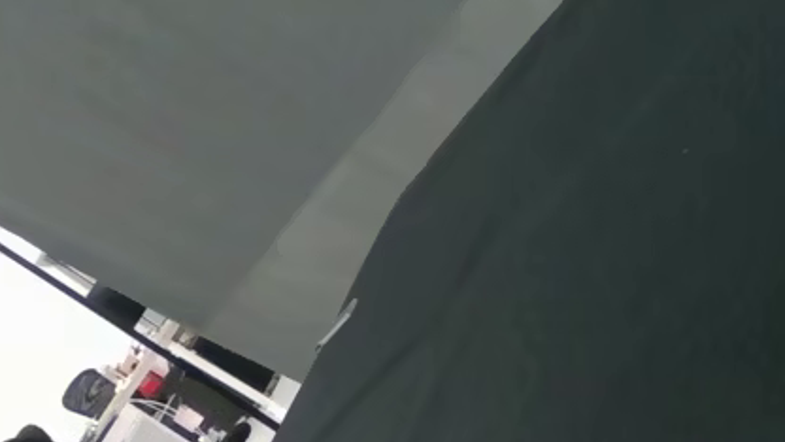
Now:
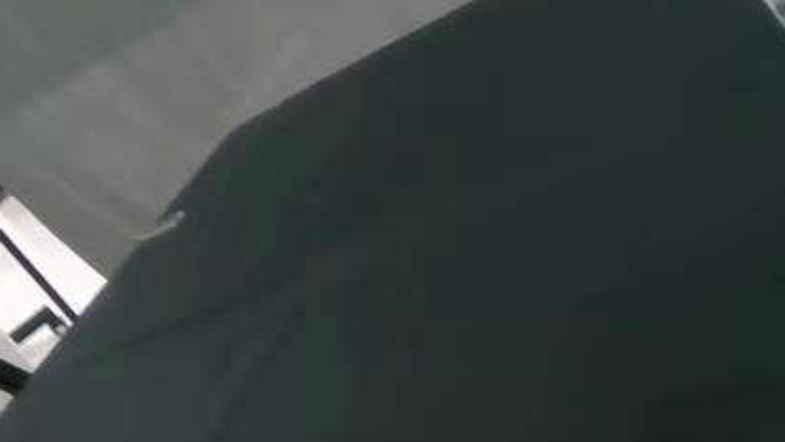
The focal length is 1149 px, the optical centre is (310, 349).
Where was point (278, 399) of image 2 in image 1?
[451, 439]
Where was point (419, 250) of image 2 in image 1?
[583, 204]
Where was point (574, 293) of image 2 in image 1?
[780, 143]
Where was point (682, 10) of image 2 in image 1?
out of view
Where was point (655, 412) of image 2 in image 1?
out of view
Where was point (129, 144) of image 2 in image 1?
[337, 279]
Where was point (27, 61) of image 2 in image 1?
[219, 234]
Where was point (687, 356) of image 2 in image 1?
out of view
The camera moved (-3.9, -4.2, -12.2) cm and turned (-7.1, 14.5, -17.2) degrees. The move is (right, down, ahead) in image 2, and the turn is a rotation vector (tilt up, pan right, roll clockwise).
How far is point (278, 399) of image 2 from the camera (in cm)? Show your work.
Match in image 1: (451, 439)
Lens distortion: small
Without the rotation = (451, 439) rotated by (7.1, -14.5, 17.2) degrees = (151, 292)
Shift in x = 151 - 278 = -127 px
Pixels from centre = 151 - 310 = -159 px
Depth = (focal length * move right - pixels from centre * move ahead) / shift = (1149 * (-3.9) - (-159) * (-12.2)) / (-127) = (-4481.1 - 1939.8) / (-127) = -6420.9 / (-127) = 50.6 cm
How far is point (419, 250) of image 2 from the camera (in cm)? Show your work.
Match in image 1: (583, 204)
Lens distortion: small
Without the rotation = (583, 204) rotated by (7.1, -14.5, 17.2) degrees = (345, 109)
Shift in y = 109 - 250 = -141 px
Pixels from centre = 109 - 349 = -240 px
Depth = (focal length * move down - pixels from centre * move ahead) / shift = (1149 * (-4.2) - (-240) * (-12.2)) / (-141) = (-4825.8 - 2928) / (-141) = -7753.8 / (-141) = 55.0 cm
